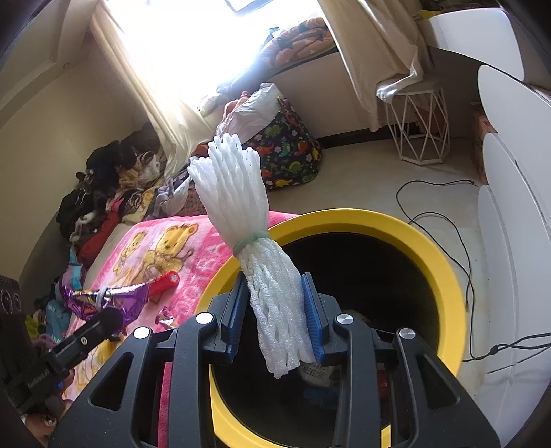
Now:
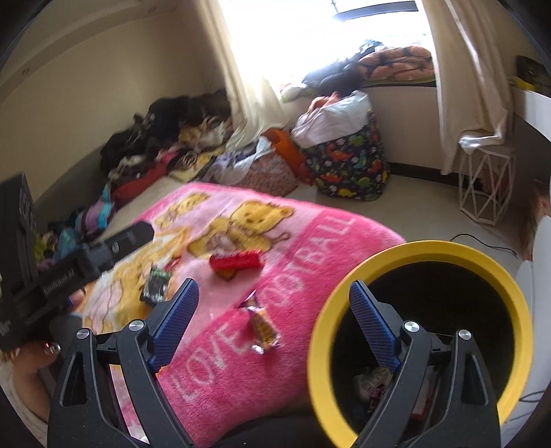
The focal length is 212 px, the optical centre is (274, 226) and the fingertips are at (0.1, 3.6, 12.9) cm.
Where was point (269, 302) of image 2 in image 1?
[180, 313]
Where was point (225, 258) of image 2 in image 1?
[149, 286]
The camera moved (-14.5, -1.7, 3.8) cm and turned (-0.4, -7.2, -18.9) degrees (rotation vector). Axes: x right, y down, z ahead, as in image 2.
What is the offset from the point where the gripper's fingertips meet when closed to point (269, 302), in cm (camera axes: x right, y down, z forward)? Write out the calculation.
In image 1: (180, 313)
Lens distortion: too large to triangulate
Depth by eye ≈ 28.1 cm
Right of the camera ≈ -0.7 cm
Down from the camera ≈ 10.6 cm
Offset = (right, down, depth) - fingertips = (-0.7, 10.6, 28.1) - (0.1, 3.6, 12.9) = (-0.8, 7.0, 15.2) cm
Is that point where the fingertips would close? no
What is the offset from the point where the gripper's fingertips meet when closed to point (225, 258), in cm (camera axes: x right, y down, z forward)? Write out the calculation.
In image 1: (149, 286)
Lens distortion: too large to triangulate
Depth by eye ≈ 34.9 cm
Right of the camera ≈ -8.3 cm
Down from the camera ≈ 5.5 cm
Offset = (right, down, depth) - fingertips = (-8.3, 5.5, 34.9) - (0.1, 3.6, 12.9) = (-8.4, 1.9, 22.0) cm
Is that point where the fingertips would close? no
